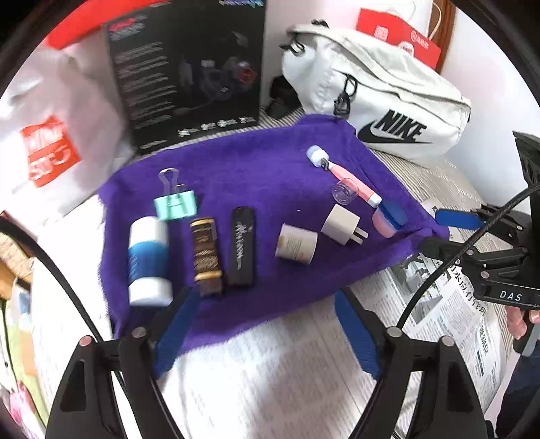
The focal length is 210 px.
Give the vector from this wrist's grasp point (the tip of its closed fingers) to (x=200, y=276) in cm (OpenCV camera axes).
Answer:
(-5.6, 0.1, 3.6)

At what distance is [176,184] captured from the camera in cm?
23.1

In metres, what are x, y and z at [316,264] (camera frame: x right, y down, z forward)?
(0.047, 0.028, 0.189)

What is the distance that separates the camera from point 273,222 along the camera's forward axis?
0.21 metres

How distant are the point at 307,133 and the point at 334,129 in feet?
0.15

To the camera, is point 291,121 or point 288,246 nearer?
point 288,246

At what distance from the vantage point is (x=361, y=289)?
180 millimetres

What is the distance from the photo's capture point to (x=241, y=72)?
22.8 centimetres

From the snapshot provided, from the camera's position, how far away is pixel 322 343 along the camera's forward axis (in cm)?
15.4

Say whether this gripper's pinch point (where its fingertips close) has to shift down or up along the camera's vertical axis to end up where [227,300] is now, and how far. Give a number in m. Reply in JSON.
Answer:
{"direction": "down", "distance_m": 0.020}

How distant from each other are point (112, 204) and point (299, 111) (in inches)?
14.60

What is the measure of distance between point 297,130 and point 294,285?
8.16 inches

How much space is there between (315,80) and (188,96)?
18.7 centimetres

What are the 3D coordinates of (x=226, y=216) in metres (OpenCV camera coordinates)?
(-0.041, -0.019, 0.212)

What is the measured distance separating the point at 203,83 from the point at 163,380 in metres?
0.35

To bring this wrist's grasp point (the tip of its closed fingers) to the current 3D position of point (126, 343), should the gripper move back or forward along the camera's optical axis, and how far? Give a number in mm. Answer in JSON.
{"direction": "back", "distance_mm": 72}

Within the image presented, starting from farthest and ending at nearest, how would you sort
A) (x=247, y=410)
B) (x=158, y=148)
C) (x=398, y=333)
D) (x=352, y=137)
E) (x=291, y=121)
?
1. (x=291, y=121)
2. (x=158, y=148)
3. (x=352, y=137)
4. (x=247, y=410)
5. (x=398, y=333)

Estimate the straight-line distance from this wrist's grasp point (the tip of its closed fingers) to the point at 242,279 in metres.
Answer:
0.04

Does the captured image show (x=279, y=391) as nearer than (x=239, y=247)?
Yes

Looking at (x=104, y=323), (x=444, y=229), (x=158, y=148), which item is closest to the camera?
(x=104, y=323)

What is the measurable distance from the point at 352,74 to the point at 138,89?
0.967 ft

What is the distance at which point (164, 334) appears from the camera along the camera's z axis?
0.07 m

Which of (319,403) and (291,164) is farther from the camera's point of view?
(291,164)

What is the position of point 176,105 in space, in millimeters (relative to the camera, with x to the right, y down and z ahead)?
(-129, -185, 235)

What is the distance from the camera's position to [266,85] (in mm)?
339

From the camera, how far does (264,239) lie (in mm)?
200

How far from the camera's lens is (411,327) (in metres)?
0.16
